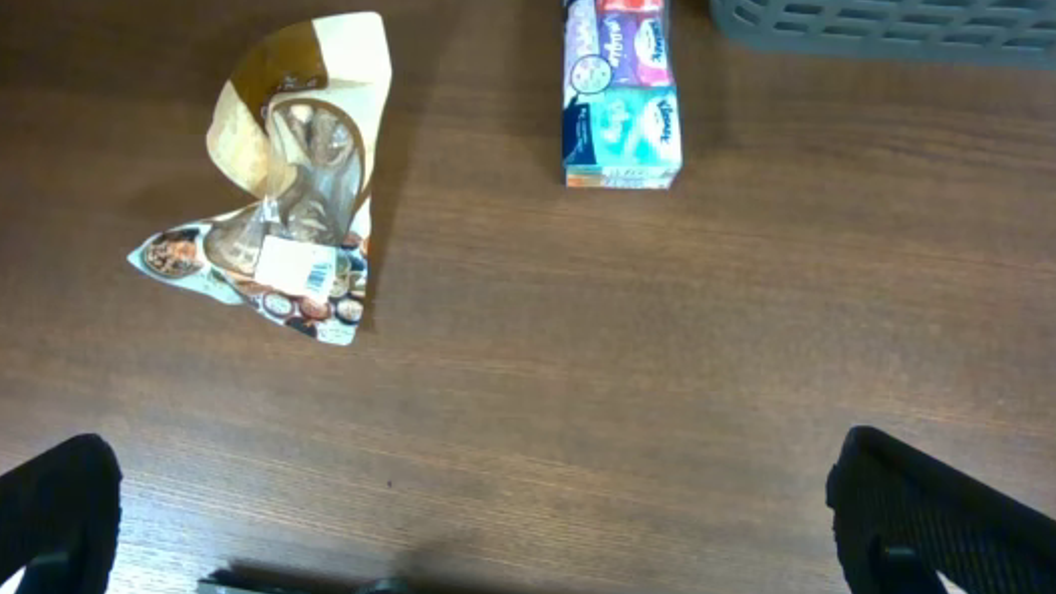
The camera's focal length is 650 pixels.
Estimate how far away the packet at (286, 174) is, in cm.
42.1
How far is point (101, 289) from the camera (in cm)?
46.4
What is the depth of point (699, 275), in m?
0.433
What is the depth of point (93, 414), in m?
0.444
